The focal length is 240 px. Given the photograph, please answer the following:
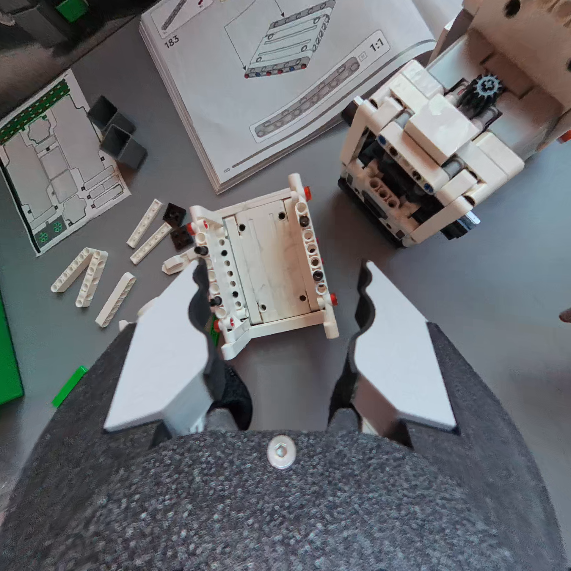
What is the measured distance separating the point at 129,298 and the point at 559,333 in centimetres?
33.1

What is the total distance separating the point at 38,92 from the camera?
23.9 cm

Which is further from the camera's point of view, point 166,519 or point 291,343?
point 291,343

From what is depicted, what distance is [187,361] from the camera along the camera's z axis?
7.3 centimetres

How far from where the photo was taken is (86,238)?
227mm

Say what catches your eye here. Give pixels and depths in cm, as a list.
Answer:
- open booklet (262,77): 19.4 cm
- grey worktop (464,309): 17.1 cm

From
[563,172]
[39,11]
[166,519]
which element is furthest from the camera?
[39,11]

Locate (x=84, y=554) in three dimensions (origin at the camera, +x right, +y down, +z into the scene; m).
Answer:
(-0.032, 0.042, 0.038)

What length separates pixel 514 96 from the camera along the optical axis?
0.103m

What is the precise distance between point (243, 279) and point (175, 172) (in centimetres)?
12.6

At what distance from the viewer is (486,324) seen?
0.552 ft

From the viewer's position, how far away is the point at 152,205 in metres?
0.212

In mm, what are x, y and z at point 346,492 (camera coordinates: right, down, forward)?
(11, 38, 44)

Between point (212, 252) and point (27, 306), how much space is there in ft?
0.755

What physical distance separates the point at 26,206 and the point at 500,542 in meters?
0.375

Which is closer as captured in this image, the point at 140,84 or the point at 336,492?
the point at 336,492

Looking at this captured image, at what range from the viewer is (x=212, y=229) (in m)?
0.157

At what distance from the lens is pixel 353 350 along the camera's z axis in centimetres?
7.8
